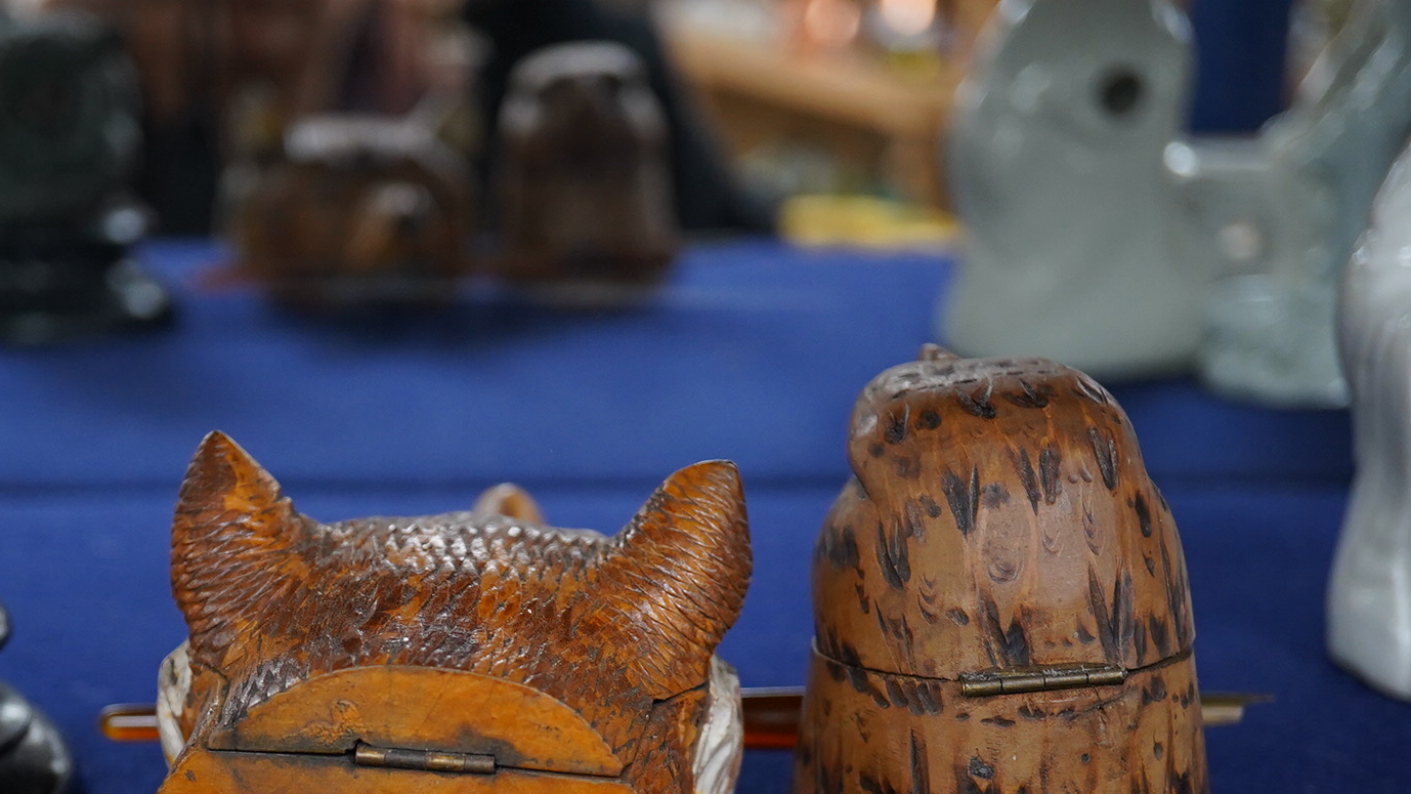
The estimated depth of the domed wooden lid from the camera is 579 millimeters.
From the viewpoint of this photo, the surface at 551,706 is 568 millimeters away.
The z-distance from the camera to the surface at 1054,676 is 581 millimeters.
The distance from the domed wooden lid at 996,529 to the surface at 474,742 is 111 millimeters.
